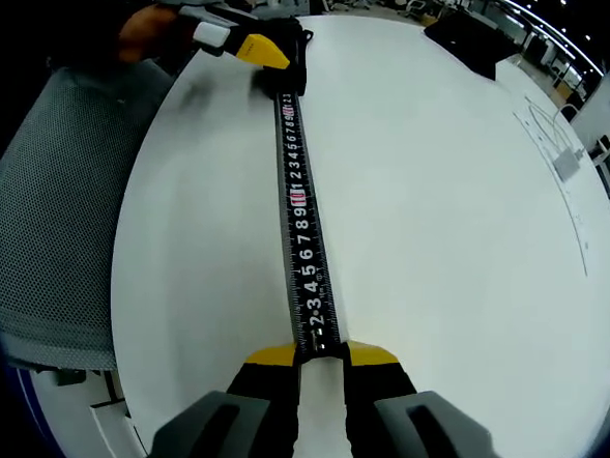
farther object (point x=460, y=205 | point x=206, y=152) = Point x=206, y=152
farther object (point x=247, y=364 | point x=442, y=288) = Point x=442, y=288
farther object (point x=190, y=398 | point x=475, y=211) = Point x=475, y=211
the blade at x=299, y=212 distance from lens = 139 mm
